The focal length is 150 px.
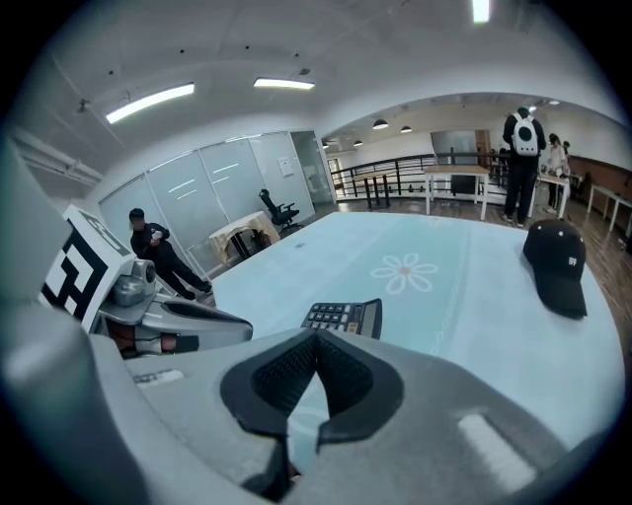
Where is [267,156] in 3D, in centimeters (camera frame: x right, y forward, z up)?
(-115.2, 293.5, 223.2)

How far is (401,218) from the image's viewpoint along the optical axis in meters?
0.592

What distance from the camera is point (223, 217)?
2663 mm

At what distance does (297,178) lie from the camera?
3573 mm

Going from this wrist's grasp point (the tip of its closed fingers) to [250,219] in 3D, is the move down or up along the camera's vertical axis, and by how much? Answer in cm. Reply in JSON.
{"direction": "up", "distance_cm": 55.9}

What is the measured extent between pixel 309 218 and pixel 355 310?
3771 mm

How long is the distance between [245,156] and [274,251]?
3.172 meters

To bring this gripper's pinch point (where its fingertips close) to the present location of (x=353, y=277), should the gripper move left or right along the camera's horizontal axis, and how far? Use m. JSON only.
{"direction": "right", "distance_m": 0.096}

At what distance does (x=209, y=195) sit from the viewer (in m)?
2.407

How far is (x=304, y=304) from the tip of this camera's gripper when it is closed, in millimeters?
234

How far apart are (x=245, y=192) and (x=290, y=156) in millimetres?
1513

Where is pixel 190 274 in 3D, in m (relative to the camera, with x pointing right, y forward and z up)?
(-1.984, 1.882, -0.325)

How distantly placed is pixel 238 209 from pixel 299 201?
1.573m

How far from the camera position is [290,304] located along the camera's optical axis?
1.116 ft

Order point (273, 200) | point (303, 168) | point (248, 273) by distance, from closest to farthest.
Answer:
point (248, 273)
point (273, 200)
point (303, 168)

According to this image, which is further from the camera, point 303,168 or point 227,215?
point 303,168

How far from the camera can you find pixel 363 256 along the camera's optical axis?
42.8cm

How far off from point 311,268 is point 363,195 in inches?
169.36

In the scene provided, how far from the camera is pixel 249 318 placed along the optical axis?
330 millimetres

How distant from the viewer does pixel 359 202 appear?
3.837 m

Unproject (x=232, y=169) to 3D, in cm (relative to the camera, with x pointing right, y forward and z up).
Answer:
(-174.0, 255.2, 173.9)

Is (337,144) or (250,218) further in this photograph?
(337,144)

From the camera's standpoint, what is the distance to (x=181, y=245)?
2.242 metres

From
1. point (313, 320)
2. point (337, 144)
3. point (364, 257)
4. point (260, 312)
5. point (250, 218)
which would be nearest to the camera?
point (313, 320)

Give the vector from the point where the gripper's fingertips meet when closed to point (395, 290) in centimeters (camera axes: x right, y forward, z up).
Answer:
(17.3, 18.5, -2.5)

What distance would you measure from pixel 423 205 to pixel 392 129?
15.757 ft
